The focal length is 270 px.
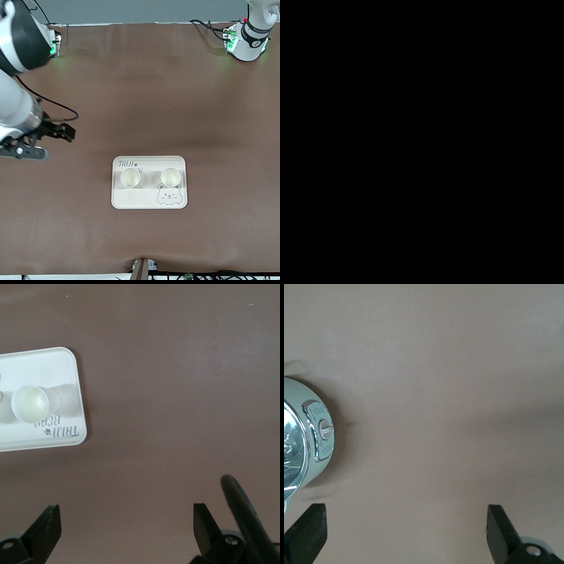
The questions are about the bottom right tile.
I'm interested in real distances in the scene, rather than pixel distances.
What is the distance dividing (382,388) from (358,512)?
0.998 feet

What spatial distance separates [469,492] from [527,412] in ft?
0.726

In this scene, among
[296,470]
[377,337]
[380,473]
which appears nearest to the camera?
[296,470]

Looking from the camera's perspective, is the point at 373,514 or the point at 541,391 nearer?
the point at 541,391

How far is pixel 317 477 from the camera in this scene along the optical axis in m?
0.649

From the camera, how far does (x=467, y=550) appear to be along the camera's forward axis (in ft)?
2.169

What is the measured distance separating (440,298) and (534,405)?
0.984 ft

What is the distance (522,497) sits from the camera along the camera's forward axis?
0.625 metres

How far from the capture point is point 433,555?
26.37 inches

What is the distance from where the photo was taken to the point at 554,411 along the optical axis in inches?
22.94

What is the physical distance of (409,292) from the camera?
55.3 centimetres

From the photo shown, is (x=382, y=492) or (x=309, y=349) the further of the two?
(x=382, y=492)

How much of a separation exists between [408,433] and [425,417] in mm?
52

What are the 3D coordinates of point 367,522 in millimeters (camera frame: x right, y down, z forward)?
(-136, 236, 663)

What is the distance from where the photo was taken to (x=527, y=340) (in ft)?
1.828

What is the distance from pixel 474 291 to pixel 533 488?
17.52 inches

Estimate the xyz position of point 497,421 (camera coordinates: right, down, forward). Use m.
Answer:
(0.161, -0.005, 0.595)

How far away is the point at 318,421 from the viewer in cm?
51.9

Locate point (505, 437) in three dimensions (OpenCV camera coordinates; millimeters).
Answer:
(178, 29, 600)

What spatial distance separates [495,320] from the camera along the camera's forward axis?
0.553 metres

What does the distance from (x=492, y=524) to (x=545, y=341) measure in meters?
0.517

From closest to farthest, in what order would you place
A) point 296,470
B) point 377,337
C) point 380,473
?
point 296,470
point 377,337
point 380,473

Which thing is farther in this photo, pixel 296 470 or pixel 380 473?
pixel 380 473
